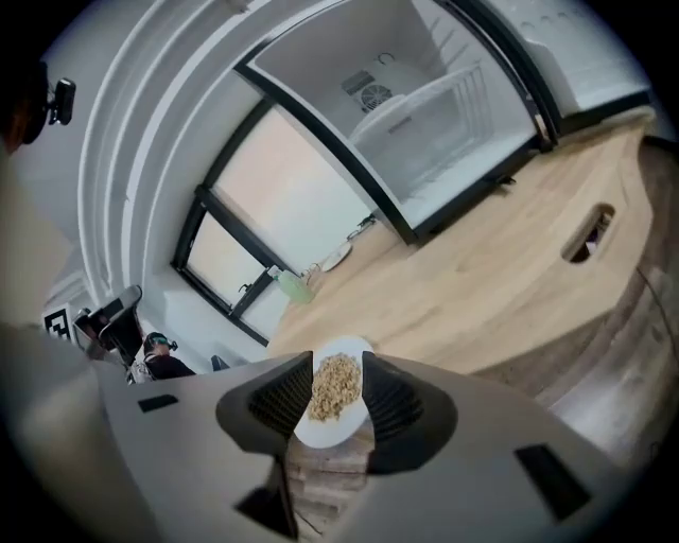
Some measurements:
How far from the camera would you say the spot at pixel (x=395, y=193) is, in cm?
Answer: About 39.4 centimetres from the camera.
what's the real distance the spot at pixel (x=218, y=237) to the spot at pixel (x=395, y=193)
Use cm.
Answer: About 133.4 centimetres, straight-line.
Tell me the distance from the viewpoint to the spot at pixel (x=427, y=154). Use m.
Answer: Its depth is about 0.338 metres.
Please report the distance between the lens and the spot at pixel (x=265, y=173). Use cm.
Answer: Approximately 90.1 centimetres.
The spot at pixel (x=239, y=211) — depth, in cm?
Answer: I'd say 103.4 centimetres.
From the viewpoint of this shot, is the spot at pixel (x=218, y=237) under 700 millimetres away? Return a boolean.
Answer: false
